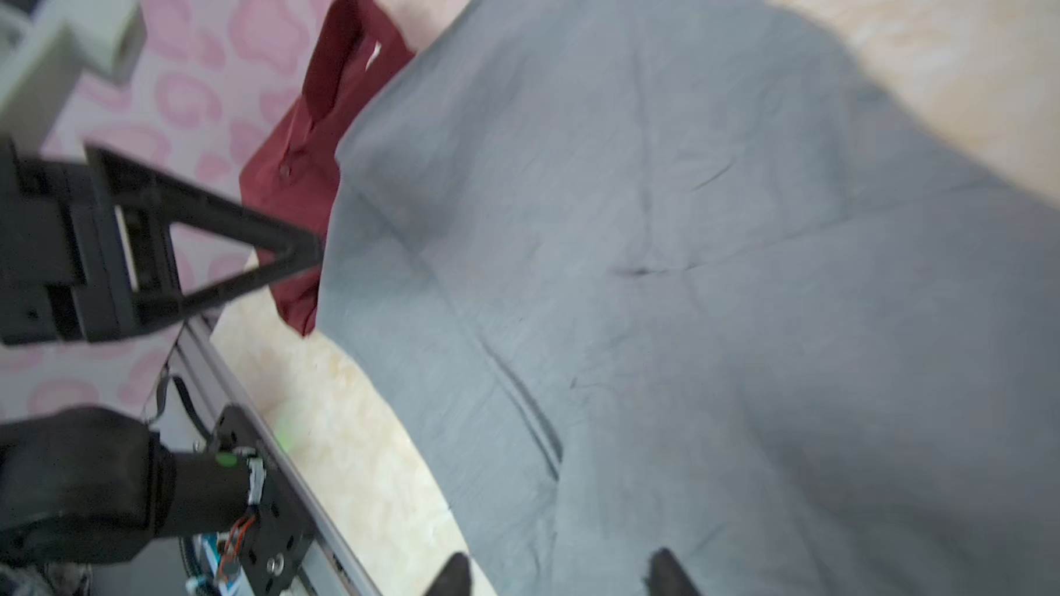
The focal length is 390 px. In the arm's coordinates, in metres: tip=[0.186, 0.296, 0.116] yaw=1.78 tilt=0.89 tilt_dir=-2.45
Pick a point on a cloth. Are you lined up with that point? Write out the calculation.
Cloth: at (708, 323)
Where the gripper would land, going straight down: (659, 529)
Gap right in the picture ~ 0.029 m
Gap up in the picture ~ 0.090 m
Picture right, in the arm's axes = (cos(yaw), sin(yaw)) = (cos(1.78), sin(1.78)) = (-0.208, 0.978)
Picture up, in the arm's axes = (-sin(yaw), cos(yaw)) = (-0.978, -0.208)
Move = gap right * picture right + gap up * picture up = 0.029 * (-0.208, 0.978) + 0.090 * (-0.978, -0.208) = (-0.094, 0.010) m
Target = tip + move = (0.186, 0.296) + (-0.094, 0.010) = (0.092, 0.306) m
Distance to move = sqrt((-0.094)**2 + 0.010**2) = 0.095 m
Lined up (within 0.02 m)? 0.095 >= 0.02, so no
